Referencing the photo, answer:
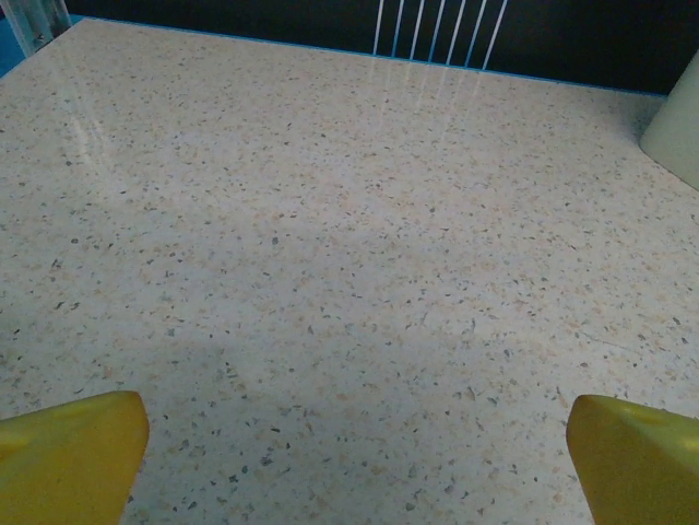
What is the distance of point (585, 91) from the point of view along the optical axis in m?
0.386

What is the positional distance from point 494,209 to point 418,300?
0.299 ft

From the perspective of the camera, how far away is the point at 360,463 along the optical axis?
15.5cm

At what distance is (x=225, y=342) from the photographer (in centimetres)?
18.2

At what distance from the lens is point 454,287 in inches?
8.49

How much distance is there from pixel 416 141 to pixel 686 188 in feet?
0.635

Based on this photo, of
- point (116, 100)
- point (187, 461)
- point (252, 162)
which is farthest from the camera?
point (116, 100)

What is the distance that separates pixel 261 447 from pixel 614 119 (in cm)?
37.5

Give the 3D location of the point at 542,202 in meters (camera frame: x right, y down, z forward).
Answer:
(0.123, -0.037, 0.269)

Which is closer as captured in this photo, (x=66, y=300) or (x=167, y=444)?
(x=167, y=444)

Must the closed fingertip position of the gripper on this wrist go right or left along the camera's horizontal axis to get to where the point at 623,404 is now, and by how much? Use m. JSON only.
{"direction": "right", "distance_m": 0.053}

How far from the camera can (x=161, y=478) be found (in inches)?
5.70

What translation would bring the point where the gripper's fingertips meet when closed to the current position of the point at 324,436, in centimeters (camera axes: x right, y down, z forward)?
(-1.0, 3.2, 6.7)

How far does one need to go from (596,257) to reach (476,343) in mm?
103

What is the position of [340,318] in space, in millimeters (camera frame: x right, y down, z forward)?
(-4, 26, 196)

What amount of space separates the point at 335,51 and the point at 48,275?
0.306 m

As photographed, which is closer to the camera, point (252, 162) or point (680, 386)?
point (680, 386)

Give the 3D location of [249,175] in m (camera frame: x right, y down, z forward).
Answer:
(-0.061, -0.052, 0.258)

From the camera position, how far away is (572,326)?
20.7 cm

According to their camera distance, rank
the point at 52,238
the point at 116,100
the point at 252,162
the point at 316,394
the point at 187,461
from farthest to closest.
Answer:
the point at 116,100
the point at 252,162
the point at 52,238
the point at 316,394
the point at 187,461

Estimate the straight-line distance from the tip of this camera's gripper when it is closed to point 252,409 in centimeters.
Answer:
8.4

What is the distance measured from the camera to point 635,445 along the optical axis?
0.072 m

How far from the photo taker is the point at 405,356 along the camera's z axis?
0.186 meters

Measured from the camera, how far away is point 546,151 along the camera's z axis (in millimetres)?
310

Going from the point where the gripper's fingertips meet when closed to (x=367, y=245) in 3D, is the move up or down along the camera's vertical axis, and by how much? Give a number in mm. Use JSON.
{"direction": "up", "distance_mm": 43}

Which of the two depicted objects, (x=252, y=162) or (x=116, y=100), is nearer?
(x=252, y=162)
